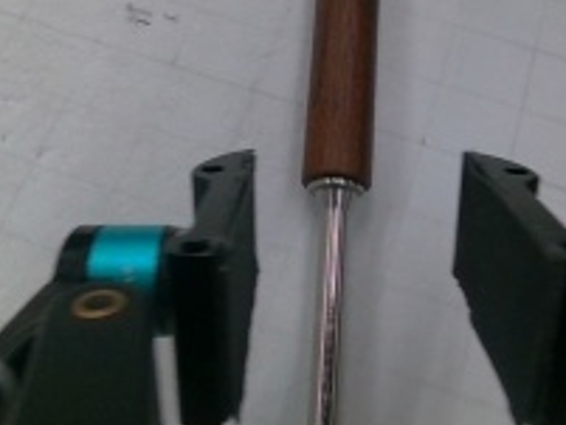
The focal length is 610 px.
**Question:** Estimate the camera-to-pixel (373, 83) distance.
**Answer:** The depth is 15.5 cm.

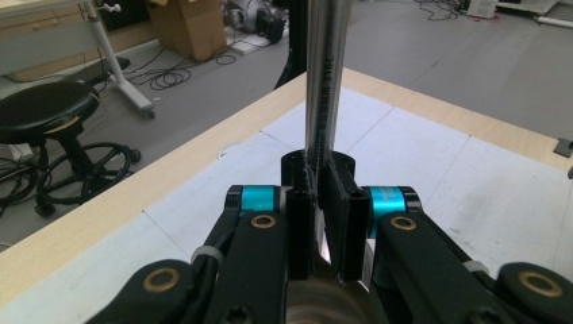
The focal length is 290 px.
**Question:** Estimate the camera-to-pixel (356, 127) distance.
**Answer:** The depth is 46.0 cm.

